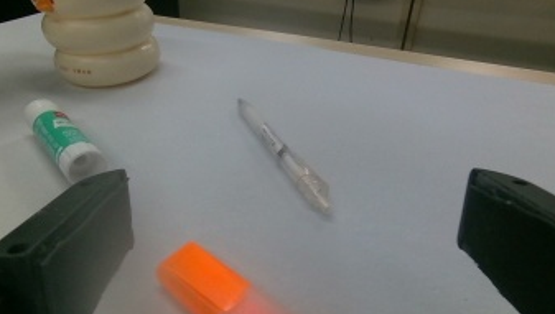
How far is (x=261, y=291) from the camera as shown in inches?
6.45

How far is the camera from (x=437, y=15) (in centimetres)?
135.6

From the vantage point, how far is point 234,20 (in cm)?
166.8

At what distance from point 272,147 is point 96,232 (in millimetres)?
178

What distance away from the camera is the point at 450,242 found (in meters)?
0.19

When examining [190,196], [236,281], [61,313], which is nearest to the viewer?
[61,313]

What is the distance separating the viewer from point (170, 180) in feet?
0.75

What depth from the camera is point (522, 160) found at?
248mm

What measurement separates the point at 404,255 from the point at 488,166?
0.11 m

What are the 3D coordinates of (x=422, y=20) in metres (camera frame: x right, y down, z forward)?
(0.550, -0.521, 1.384)

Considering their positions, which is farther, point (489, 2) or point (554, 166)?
point (489, 2)

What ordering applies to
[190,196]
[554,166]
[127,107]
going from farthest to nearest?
1. [127,107]
2. [554,166]
3. [190,196]

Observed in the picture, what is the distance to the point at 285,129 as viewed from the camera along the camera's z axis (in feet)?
0.92

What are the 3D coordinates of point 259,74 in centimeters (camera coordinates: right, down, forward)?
(-1.9, -8.4, 36.4)

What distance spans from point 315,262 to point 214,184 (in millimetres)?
82

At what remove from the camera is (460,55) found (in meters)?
1.40

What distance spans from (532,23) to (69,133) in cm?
152.0

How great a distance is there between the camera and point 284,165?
233 mm

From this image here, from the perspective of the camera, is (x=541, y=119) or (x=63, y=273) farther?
(x=541, y=119)

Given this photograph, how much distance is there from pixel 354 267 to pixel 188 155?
0.446 ft

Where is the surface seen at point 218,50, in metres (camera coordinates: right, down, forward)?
(-0.070, -0.126, 0.419)

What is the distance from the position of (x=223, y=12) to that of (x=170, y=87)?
1472mm
